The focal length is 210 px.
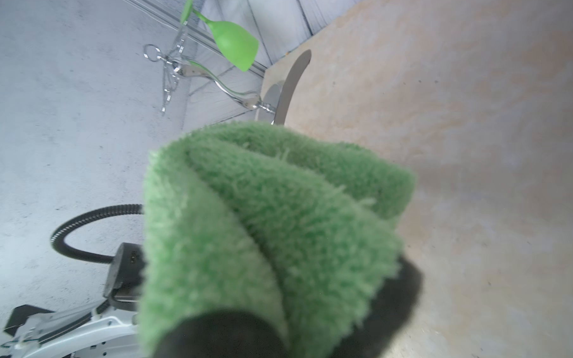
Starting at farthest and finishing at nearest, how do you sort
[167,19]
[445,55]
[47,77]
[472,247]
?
[167,19], [47,77], [445,55], [472,247]

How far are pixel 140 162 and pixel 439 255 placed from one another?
29.54 inches

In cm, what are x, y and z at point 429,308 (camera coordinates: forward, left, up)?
(24.1, -16.7, -14.1)

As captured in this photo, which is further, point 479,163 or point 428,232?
point 428,232

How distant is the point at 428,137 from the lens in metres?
0.28

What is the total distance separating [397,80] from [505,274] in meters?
0.27

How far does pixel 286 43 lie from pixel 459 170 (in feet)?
1.86

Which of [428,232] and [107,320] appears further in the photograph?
[107,320]

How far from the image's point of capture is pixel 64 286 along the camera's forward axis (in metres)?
0.57

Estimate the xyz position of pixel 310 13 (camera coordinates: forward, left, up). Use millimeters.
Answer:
(525, -57, 362)

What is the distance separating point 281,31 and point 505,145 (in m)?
0.56

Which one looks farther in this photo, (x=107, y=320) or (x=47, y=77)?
(x=47, y=77)

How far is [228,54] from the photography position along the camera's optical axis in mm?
539

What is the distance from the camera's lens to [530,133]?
20.9 cm

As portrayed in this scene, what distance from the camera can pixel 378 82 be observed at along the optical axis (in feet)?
1.22

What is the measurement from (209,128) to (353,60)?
44.2 centimetres

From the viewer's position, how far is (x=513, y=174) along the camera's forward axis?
21.1 cm

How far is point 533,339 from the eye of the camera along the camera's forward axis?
177mm

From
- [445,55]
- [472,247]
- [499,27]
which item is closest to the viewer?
[472,247]

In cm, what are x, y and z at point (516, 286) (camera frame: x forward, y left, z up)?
(19.1, -21.1, -9.2)

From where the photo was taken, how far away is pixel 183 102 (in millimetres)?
702

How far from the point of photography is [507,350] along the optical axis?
0.19 metres

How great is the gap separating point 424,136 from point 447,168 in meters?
0.05
